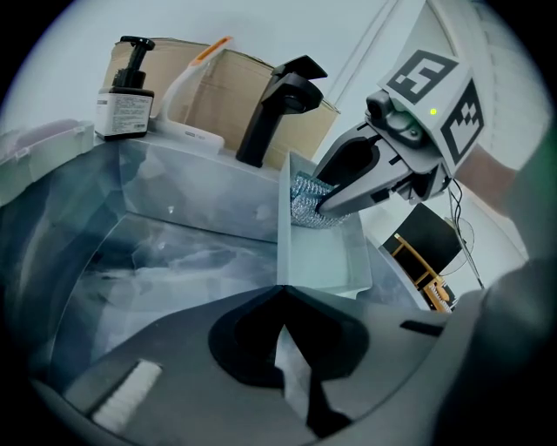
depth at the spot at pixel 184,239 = 19.2 centimetres
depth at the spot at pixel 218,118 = 22.0 centimetres
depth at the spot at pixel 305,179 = 14.3 centimetres
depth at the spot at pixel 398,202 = 83.4 centimetres
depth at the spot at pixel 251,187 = 19.7 centimetres
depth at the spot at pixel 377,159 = 10.1 centimetres
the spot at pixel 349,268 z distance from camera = 20.3 centimetres
